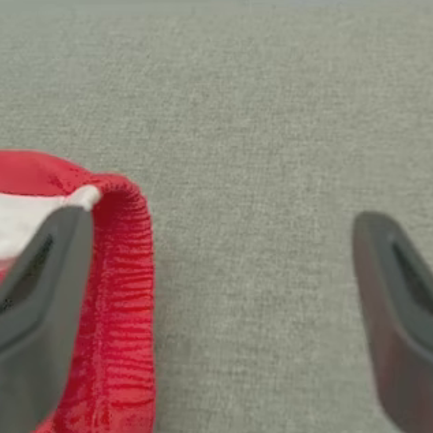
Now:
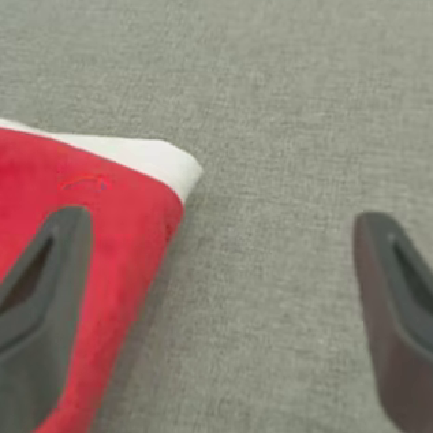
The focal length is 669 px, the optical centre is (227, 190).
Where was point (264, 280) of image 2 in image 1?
[201, 246]
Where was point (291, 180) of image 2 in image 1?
[224, 171]
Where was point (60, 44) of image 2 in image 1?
[29, 85]
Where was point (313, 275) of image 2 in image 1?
[241, 238]
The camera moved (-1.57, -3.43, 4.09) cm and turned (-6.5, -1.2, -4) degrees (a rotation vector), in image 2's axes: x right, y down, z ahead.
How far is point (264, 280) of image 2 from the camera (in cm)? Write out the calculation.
Same point in image 1: (201, 246)
Lens distortion: small
Without the rotation = (201, 246) rotated by (6.5, 1.2, 4) degrees = (214, 169)
Shift in y = 169 - 280 = -111 px
Pixels from centre = 169 - 190 = -21 px
Depth = (focal length * move down - pixels from centre * move ahead) / shift = (669 * (-3.43) - (-21) * 4.09) / (-111) = (-2294.67 - (-85.89)) / (-111) = -2208.78 / (-111) = 19.9 cm
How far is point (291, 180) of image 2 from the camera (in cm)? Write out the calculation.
Same point in image 1: (224, 171)
Lens distortion: small
Without the rotation = (224, 171) rotated by (6.5, 1.2, 4) degrees = (242, 95)
Shift in y = 95 - 180 = -85 px
Pixels from centre = 95 - 190 = -95 px
Depth = (focal length * move down - pixels from centre * move ahead) / shift = (669 * (-3.43) - (-95) * 4.09) / (-85) = (-2294.67 - (-388.55)) / (-85) = -1906.12 / (-85) = 22.4 cm
